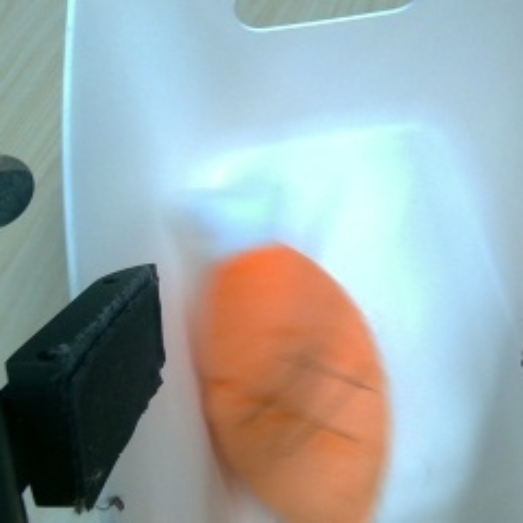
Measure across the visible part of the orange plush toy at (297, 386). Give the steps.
Physical size ~ 7.4 cm
Endpoints: (203, 402), (381, 372)
Size in pixels = sqrt((381 - 203)**2 + (402 - 372)**2) = 181 px
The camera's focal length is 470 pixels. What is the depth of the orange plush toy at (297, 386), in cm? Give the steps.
Distance = focal length * physical size / size in pixels = 470 * 7.4 / 181 = 19.2 cm
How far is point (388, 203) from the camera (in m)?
0.28
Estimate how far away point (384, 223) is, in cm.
27.2
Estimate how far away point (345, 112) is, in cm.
27.9
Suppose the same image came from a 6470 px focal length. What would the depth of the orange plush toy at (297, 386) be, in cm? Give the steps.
Distance = focal length * physical size / size in pixels = 6470 * 7.4 / 181 = 264.5 cm
